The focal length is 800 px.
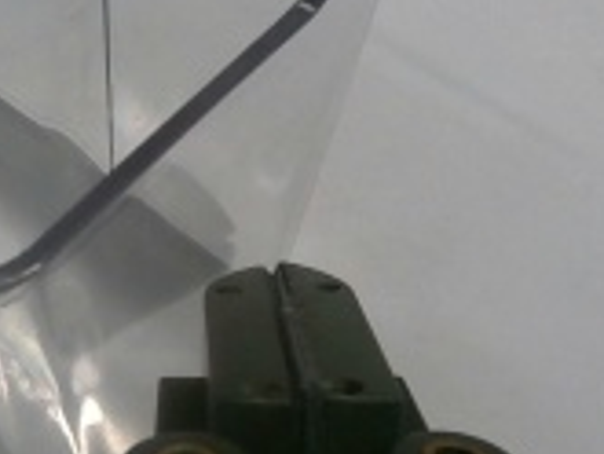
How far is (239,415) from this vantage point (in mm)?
76

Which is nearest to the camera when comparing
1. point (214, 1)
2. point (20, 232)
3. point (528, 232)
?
point (20, 232)

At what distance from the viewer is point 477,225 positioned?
0.172 meters

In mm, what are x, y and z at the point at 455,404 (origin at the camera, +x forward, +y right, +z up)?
(149, 28, -33)

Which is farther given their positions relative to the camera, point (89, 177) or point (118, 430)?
point (89, 177)

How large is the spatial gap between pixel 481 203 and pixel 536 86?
3.9cm

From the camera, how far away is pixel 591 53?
20.7 cm

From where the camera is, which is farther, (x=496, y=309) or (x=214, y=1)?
(x=214, y=1)

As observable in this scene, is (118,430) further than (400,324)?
No

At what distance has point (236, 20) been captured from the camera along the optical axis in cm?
19.9

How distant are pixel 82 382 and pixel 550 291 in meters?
0.095

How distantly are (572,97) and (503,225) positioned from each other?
44 mm

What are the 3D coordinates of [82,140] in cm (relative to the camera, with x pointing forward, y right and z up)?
(16.8, -4.7, 1.8)

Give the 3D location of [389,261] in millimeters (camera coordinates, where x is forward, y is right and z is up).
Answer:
(164, 17, -7)

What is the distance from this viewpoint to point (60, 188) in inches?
6.30

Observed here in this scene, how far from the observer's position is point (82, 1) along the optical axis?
0.190 metres

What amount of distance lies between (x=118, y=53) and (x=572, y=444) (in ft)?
0.416

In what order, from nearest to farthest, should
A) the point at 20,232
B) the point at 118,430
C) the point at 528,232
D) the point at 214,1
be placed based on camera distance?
the point at 118,430
the point at 20,232
the point at 528,232
the point at 214,1

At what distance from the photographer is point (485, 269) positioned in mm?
167

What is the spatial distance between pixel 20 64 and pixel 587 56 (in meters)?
0.135

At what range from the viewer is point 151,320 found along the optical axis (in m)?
0.140

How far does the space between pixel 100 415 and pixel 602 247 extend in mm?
110

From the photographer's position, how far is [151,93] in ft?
0.591
